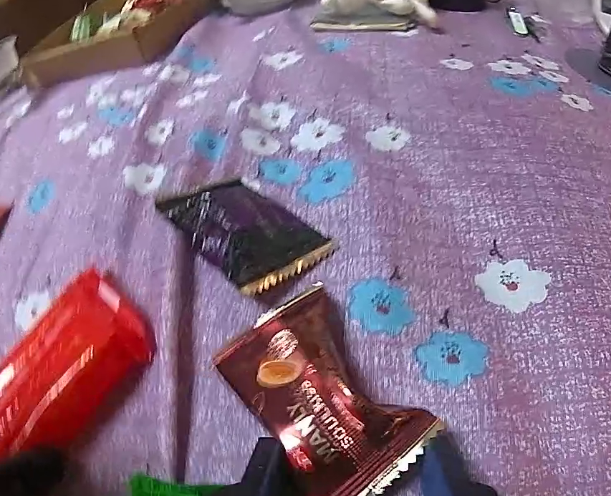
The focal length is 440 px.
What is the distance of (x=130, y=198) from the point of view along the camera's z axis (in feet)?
0.697

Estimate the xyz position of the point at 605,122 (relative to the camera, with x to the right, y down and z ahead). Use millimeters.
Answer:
(171, -84, 209)

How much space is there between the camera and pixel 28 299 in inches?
7.27

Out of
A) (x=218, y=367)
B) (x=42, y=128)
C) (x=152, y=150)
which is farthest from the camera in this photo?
(x=42, y=128)

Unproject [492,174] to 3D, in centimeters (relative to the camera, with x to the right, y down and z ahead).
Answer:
(8.3, -3.6, 18.6)

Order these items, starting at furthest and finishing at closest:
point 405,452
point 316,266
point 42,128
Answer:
point 42,128
point 316,266
point 405,452

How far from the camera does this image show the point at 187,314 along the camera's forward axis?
16.0cm

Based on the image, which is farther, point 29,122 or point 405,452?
point 29,122

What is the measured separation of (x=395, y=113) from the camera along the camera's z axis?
0.735 ft

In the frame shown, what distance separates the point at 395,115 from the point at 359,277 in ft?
0.354

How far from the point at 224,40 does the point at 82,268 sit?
24.6cm

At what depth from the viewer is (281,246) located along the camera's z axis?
165 millimetres

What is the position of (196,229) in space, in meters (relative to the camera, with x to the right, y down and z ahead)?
(-0.043, -0.008, 0.171)

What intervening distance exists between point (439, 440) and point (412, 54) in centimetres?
25.8

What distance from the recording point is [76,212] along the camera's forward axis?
217 millimetres

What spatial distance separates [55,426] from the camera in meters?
0.127

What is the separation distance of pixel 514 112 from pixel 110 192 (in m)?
0.222

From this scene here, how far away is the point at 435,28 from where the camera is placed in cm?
31.0

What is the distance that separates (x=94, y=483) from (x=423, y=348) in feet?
0.397

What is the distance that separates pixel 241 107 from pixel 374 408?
19.0 centimetres

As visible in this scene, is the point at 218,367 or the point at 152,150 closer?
the point at 218,367

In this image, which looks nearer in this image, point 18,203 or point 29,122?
point 18,203

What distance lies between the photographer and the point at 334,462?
10.8 centimetres
